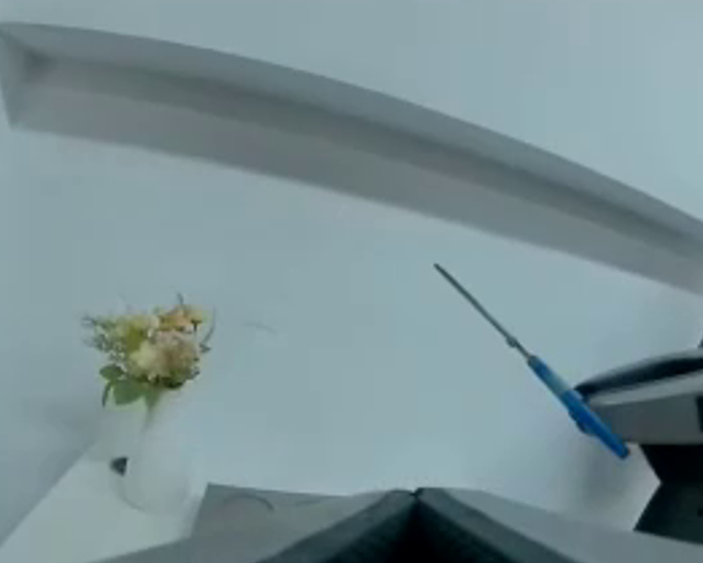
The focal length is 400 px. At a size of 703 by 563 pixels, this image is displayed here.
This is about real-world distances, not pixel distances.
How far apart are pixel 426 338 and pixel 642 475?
926 millimetres

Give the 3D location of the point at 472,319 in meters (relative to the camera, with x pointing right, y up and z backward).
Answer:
(0.276, -0.086, -0.897)

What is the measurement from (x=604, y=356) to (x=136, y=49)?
1292mm

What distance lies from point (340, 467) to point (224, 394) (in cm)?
29.9

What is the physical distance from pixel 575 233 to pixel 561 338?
276mm

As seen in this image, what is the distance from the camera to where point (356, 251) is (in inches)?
33.36

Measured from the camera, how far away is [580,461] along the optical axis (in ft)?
3.20

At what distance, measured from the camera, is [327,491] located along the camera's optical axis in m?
0.86

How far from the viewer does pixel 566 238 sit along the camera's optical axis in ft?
3.07

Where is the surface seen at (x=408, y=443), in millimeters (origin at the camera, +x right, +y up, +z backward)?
(123, -371, -883)

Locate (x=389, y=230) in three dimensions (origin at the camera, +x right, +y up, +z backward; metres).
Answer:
(0.079, 0.109, -0.857)

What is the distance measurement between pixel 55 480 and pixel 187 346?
21.99 inches

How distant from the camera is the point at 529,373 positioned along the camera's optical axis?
0.93m

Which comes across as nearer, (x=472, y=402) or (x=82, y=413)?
(x=82, y=413)

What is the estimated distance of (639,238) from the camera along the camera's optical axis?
978mm

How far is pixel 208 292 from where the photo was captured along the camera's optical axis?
802 millimetres

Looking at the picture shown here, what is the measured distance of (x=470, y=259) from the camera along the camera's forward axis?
2.921 feet

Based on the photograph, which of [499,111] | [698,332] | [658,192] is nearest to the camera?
[499,111]

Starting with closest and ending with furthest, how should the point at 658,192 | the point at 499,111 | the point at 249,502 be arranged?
the point at 249,502
the point at 499,111
the point at 658,192

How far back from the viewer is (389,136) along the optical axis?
0.84m

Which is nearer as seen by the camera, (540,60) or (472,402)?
(540,60)

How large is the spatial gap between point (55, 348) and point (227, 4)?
2.384 ft
